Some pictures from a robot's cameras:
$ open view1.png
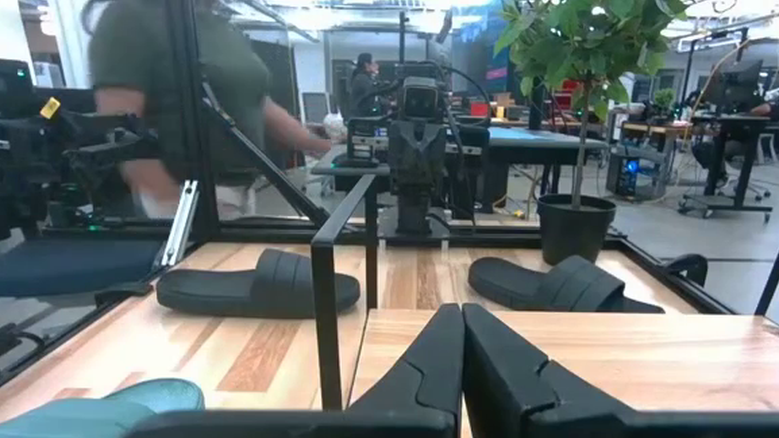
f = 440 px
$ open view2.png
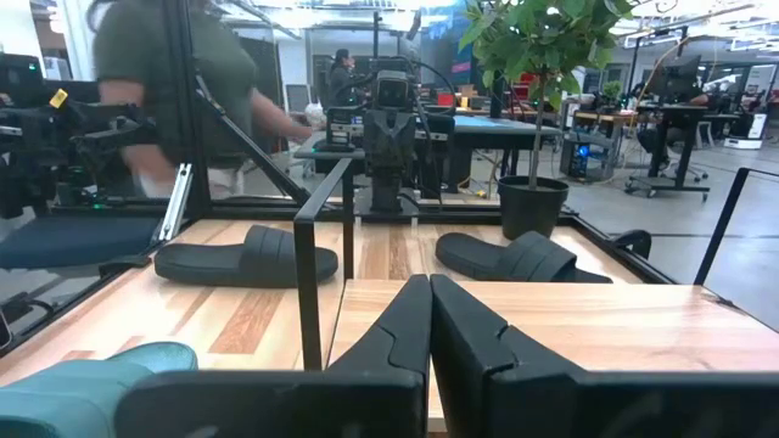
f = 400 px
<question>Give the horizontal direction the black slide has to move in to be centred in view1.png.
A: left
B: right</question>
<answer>A</answer>
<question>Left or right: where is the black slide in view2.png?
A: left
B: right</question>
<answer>B</answer>
